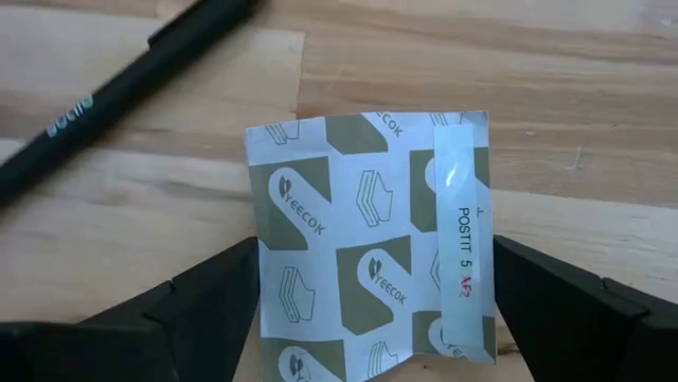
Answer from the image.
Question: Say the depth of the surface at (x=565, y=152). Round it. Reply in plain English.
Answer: Along the camera's viewing axis, the surface at (x=565, y=152) is 11 centimetres out.

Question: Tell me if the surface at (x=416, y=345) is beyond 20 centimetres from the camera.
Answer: No

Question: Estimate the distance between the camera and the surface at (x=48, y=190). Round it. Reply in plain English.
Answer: As far as I can tell, the surface at (x=48, y=190) is 12 centimetres from the camera.

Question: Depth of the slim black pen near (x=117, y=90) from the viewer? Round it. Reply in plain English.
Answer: The distance from the camera to the slim black pen near (x=117, y=90) is 11 centimetres.

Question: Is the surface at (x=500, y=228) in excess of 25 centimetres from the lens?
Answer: No

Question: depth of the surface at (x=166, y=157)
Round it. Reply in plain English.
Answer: The camera's distance to the surface at (x=166, y=157) comes out to 11 centimetres.

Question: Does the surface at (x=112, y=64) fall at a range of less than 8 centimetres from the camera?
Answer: No

